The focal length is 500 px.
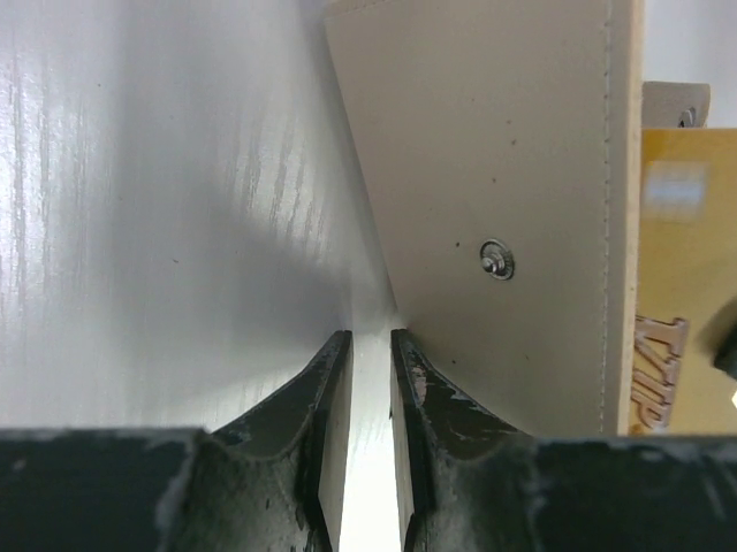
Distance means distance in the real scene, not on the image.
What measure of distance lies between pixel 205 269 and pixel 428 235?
0.185 ft

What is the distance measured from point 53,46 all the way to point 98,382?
0.08 metres

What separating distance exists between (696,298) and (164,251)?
0.11 metres

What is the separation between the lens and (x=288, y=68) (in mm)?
118

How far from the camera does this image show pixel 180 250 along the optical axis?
0.12 metres

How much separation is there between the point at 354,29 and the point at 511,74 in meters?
0.04

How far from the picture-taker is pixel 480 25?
0.252 ft

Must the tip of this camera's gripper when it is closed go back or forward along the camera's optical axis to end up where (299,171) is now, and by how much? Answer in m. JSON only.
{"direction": "back", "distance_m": 0.022}

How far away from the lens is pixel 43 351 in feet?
0.38

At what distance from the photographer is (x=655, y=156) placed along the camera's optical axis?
0.08 m

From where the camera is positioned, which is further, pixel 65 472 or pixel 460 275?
pixel 460 275

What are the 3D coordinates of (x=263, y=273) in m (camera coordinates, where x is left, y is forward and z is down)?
(0.028, 0.132, -0.001)

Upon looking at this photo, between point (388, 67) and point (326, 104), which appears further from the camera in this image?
point (326, 104)

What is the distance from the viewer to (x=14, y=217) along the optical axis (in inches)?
4.08

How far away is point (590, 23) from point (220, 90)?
0.08m

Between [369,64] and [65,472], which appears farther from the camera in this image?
[369,64]

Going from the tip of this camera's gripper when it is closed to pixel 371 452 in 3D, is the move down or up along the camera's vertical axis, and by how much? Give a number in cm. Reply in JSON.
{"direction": "down", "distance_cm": 4.2}

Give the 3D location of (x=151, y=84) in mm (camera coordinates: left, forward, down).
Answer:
(46, 106, -41)

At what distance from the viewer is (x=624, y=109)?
2.56 inches

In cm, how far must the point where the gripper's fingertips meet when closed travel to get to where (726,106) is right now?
17.3

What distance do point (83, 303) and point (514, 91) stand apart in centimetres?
10.3

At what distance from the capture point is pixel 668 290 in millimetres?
87

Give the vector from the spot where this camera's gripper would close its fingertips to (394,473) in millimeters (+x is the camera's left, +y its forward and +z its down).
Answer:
(-9, 31, 53)

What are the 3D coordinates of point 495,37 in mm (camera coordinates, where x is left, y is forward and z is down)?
(-19, 76, -37)

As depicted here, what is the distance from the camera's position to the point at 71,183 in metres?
0.11

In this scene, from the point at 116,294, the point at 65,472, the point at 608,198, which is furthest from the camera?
the point at 116,294

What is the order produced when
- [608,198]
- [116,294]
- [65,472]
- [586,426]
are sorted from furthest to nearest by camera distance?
[116,294]
[586,426]
[608,198]
[65,472]
